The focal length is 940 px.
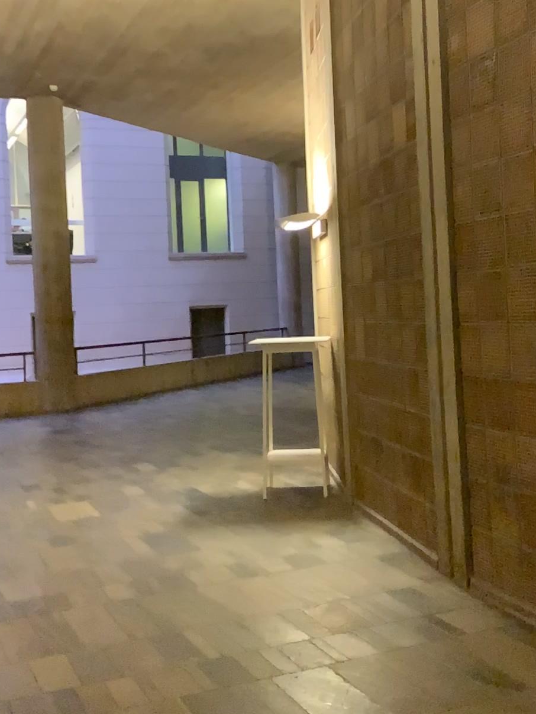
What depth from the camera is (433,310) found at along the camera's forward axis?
4.90 meters

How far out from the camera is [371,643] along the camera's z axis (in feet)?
13.2

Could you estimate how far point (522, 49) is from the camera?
3982mm

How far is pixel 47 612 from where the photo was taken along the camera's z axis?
4634mm

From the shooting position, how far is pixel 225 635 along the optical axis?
4.22 metres

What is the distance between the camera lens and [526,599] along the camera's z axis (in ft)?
13.9

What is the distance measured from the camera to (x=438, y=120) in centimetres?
479

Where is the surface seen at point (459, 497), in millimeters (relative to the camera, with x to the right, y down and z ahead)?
(971, 705, 4788)

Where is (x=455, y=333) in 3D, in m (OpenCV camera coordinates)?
(0.95, -0.12, 4.73)

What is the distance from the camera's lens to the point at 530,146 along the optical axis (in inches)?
157

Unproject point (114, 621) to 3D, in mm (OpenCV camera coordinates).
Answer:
(-694, 1196, 4454)

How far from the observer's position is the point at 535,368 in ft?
13.4
